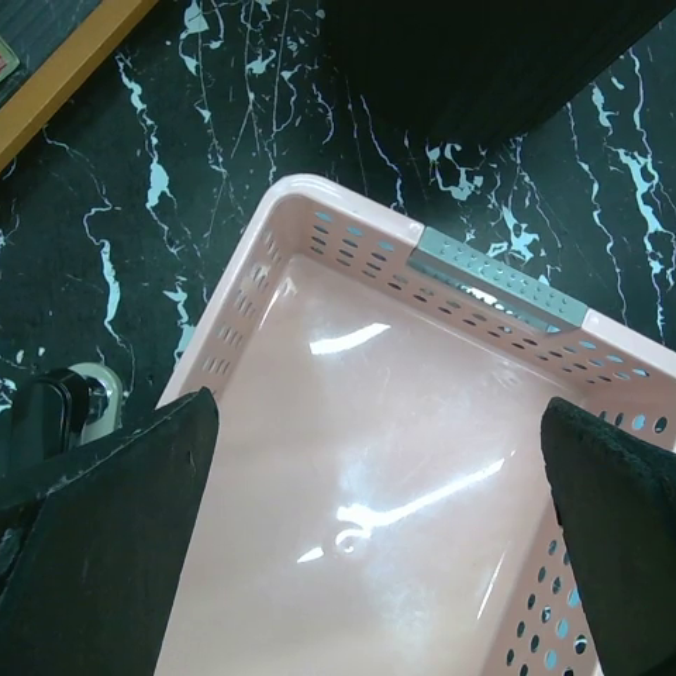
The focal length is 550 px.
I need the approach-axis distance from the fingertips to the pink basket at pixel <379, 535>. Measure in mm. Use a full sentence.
The fingertips would come level with the pink basket at pixel <379, 535> after a forward move of 32mm.
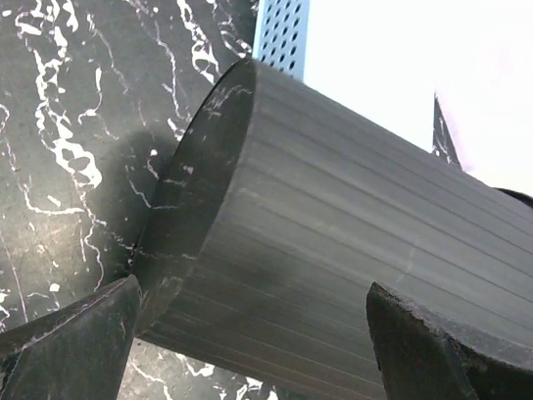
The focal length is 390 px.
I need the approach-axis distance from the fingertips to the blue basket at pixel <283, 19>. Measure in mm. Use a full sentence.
The fingertips would come level with the blue basket at pixel <283, 19> after a forward move of 320mm.
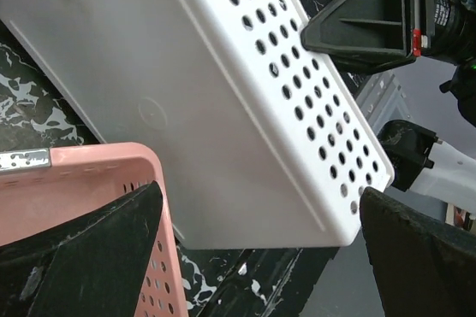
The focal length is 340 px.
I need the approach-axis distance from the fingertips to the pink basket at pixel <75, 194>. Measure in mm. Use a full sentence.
The fingertips would come level with the pink basket at pixel <75, 194> after a forward move of 64mm.
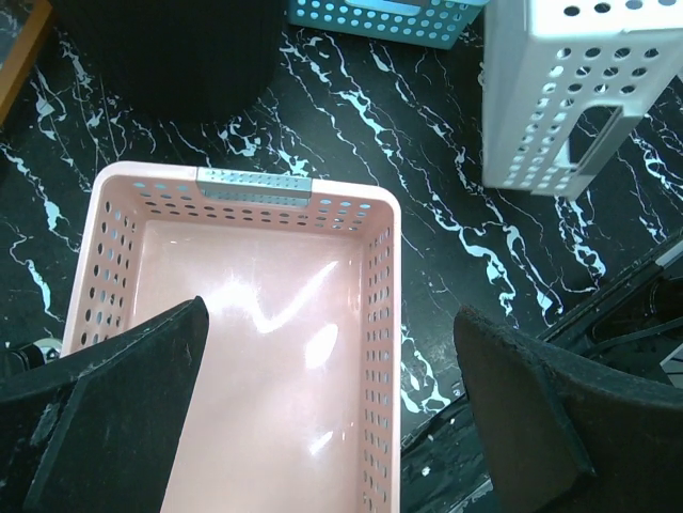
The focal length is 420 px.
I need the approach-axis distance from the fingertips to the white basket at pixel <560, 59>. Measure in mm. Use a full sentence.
The fingertips would come level with the white basket at pixel <560, 59> after a forward move of 176mm.
